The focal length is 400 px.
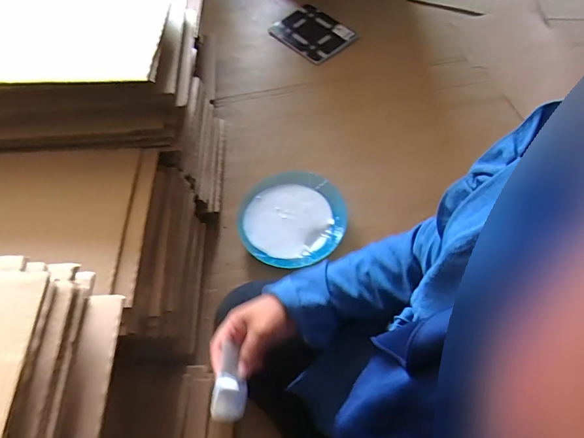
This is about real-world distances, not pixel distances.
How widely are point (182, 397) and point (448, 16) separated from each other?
4.538ft

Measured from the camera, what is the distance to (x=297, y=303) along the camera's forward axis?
488 millimetres

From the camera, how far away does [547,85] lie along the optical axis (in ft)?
3.707

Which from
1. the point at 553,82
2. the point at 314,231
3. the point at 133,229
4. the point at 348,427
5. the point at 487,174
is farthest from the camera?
the point at 553,82

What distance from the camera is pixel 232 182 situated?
0.921m

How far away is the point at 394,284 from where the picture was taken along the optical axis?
470 millimetres

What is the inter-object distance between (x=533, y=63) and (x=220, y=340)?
1224 millimetres

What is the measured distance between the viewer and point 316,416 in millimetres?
542

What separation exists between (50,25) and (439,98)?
2.942 feet

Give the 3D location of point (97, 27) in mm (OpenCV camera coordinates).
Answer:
(-375, -369, 763)

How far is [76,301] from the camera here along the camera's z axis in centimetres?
34.5

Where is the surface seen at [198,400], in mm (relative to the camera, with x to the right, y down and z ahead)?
(-154, 300, 656)

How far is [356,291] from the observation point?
48.5 cm

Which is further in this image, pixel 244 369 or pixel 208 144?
pixel 208 144

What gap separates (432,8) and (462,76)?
0.410 metres

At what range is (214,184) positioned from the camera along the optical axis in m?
0.867

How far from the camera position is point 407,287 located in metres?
0.465

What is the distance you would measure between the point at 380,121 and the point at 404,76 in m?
0.147

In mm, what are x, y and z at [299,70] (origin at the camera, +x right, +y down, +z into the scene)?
(22, -416, 1109)

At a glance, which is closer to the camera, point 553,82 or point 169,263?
point 169,263

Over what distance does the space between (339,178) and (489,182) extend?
0.599 metres

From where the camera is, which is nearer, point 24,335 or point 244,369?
point 24,335

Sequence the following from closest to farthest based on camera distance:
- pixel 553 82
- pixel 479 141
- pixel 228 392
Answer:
1. pixel 228 392
2. pixel 479 141
3. pixel 553 82
